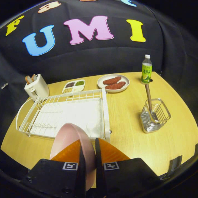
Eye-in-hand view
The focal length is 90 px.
depth of the wooden handle at (149, 100) (m):
0.262
estimated depth of the white toaster at (36, 86) (m):
0.451
the green bottle at (146, 69) z distance from camera (m):
0.427
farther from camera (the white dish rack at (67, 114) vs the wooden table at (127, 131)):
white dish rack
dist the wooden table at (127, 131) to the white dish rack at (67, 114) (m):
0.279
